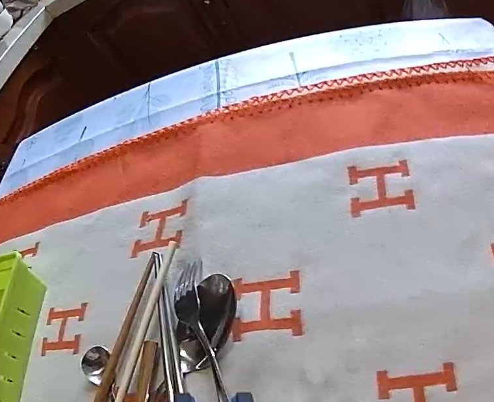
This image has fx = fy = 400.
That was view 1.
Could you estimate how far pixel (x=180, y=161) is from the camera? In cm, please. Around 35.9cm
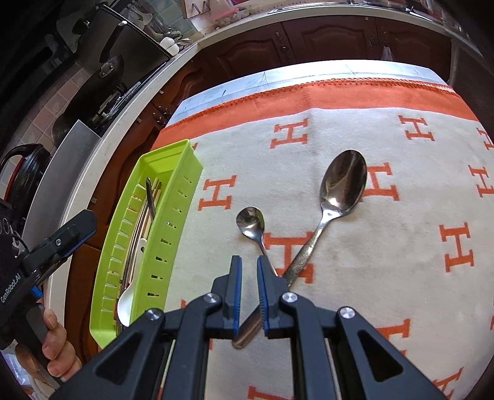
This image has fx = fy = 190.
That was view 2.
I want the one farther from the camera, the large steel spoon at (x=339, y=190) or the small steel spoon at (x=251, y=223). The small steel spoon
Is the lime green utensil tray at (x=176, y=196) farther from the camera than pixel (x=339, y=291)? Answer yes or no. Yes
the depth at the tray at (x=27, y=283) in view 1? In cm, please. Around 30.4cm
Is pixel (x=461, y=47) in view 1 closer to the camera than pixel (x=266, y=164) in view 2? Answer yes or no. No
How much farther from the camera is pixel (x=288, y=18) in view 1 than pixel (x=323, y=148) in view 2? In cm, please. 58.4cm
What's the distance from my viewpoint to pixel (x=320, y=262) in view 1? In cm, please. Around 25.2cm
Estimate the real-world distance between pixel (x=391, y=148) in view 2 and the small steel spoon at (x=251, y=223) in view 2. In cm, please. Around 17.4cm
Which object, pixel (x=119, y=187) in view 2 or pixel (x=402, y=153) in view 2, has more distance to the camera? Pixel (x=119, y=187) in view 2
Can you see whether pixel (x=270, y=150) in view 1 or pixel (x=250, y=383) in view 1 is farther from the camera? Pixel (x=270, y=150) in view 1
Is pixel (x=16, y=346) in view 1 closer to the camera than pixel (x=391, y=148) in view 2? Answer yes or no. No
